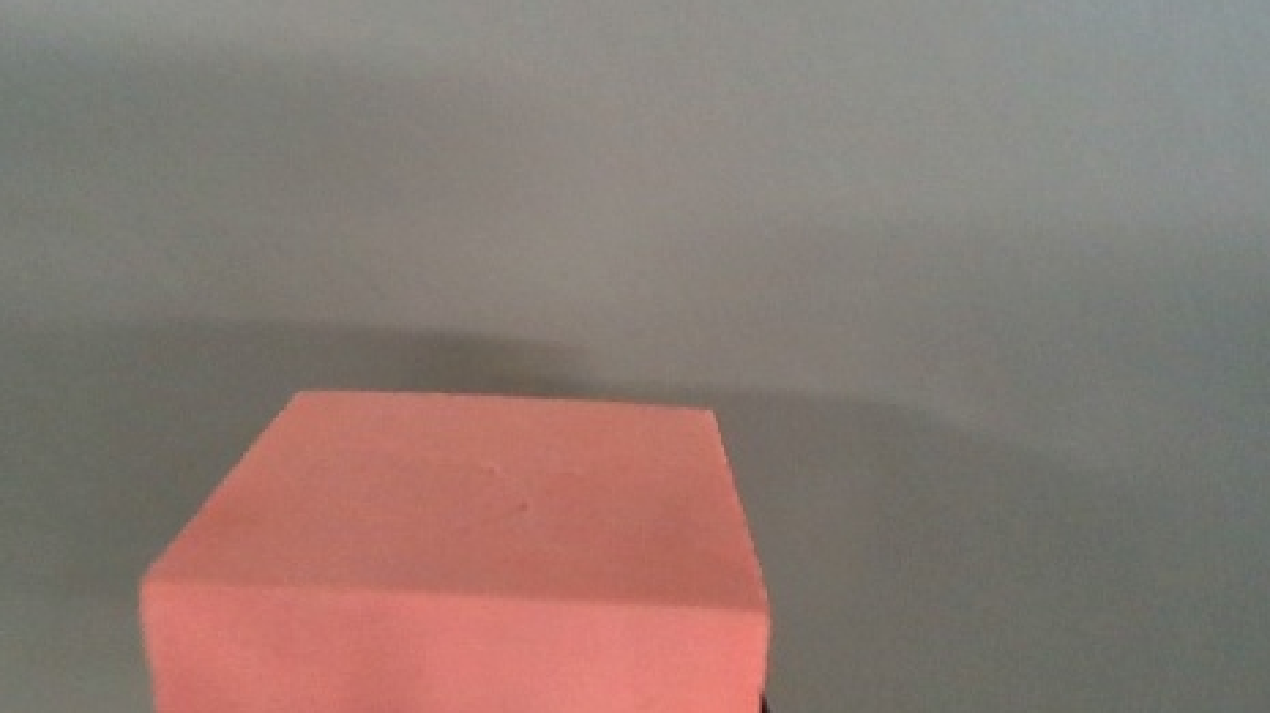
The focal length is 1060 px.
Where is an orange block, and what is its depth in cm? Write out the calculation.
Pixel: (457, 629)
Opposite edges: (154, 674), (763, 674)
Span in the image = 763 - 154 = 609 px
Actual span ≈ 6.2 cm
Depth = focal length × actual span / span in the image = 1060 × 6.2 / 609 = 10.8 cm
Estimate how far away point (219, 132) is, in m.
0.200
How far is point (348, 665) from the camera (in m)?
0.106
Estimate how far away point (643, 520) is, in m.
0.122
